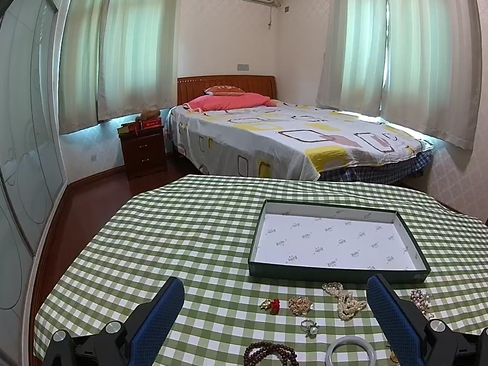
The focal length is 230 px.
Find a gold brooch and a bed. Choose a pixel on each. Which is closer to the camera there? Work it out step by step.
Gold brooch: at (301, 305), depth: about 31.7 cm
Bed: at (291, 135), depth: about 97.6 cm
Compare the depths: 31.7 < 97.6
Closer: gold brooch
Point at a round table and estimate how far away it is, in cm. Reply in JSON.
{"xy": [199, 227], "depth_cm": 48.2}
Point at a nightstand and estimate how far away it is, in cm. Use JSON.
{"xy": [144, 151], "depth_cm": 188.4}
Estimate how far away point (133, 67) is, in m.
1.613
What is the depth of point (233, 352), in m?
0.255
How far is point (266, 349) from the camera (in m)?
0.262
